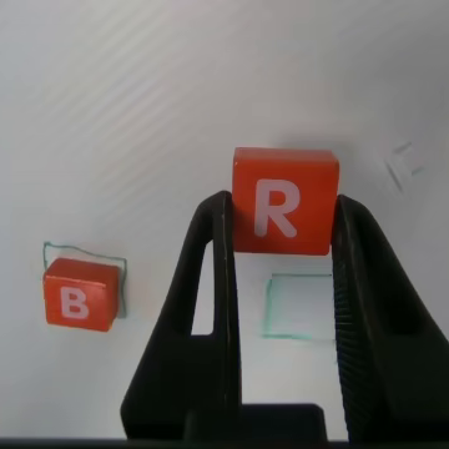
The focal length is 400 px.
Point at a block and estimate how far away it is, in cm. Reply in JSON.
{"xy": [283, 178], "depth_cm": 11.3}
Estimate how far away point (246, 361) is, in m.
0.22
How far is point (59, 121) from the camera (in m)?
0.16
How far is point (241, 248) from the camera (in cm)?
12.3
